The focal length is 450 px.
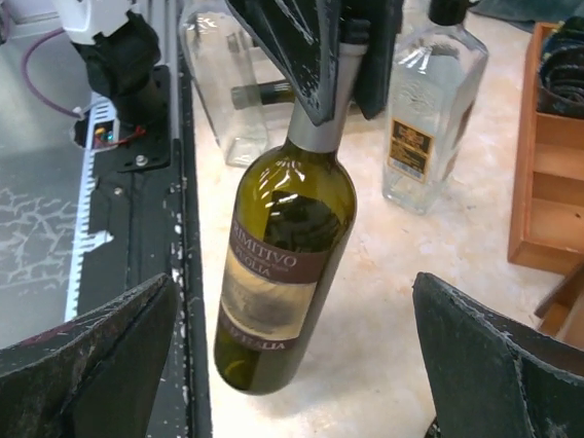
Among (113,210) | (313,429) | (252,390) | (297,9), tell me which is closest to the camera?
(297,9)

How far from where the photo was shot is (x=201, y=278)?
0.49m

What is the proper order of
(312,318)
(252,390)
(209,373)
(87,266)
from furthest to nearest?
(87,266), (209,373), (252,390), (312,318)

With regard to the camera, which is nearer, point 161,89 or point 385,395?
point 385,395

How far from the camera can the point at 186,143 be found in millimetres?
605

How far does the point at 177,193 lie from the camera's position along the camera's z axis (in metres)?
0.56

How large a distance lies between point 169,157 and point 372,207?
271 mm

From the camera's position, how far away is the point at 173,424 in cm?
41.1

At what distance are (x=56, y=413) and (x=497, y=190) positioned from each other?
1.689 feet

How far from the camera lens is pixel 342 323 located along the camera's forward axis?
0.45 meters

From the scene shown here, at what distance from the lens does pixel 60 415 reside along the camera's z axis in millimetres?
79

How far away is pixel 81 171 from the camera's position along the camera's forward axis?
1.942 ft

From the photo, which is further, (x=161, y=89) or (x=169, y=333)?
(x=161, y=89)

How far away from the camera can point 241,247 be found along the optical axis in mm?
265

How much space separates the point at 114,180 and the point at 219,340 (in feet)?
1.07

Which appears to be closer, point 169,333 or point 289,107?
point 169,333

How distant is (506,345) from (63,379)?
83 millimetres

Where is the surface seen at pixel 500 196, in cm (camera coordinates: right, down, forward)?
(23.9, -2.5, 50.1)

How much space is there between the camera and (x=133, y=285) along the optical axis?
1.620 feet

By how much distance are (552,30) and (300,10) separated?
1.717 feet

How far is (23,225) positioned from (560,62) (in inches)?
26.73

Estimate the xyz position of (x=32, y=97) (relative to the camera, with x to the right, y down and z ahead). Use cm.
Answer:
(-39.3, -18.5, 68.4)

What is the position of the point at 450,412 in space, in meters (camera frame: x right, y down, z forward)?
(0.041, 0.050, 0.111)
